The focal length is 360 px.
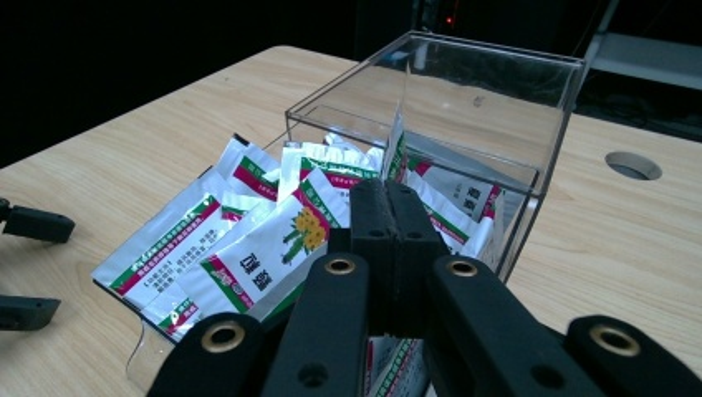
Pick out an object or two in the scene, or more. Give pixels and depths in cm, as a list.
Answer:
- tabletop (633, 166): 38.7 cm

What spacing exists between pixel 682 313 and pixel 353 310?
0.968 feet

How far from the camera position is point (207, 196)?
17.9 centimetres

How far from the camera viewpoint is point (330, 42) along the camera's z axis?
5.368 feet

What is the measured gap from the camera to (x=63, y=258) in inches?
11.13

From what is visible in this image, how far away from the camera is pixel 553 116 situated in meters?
0.31

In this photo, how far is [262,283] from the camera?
0.495 ft

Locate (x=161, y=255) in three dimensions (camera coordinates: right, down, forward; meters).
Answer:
(-0.087, 0.027, 0.165)

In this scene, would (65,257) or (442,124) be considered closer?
(65,257)

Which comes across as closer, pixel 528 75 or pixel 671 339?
pixel 671 339

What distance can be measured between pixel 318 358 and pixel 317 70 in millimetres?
552

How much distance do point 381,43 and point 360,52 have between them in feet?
0.31

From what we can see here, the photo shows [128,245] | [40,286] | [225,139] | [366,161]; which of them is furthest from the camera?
[225,139]

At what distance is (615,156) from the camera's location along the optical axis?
0.39m

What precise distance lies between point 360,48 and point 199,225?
1436 millimetres

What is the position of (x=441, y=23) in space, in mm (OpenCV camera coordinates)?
(446, -857, 1761)

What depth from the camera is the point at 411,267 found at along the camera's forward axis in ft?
0.26

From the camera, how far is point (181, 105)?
47.5 cm
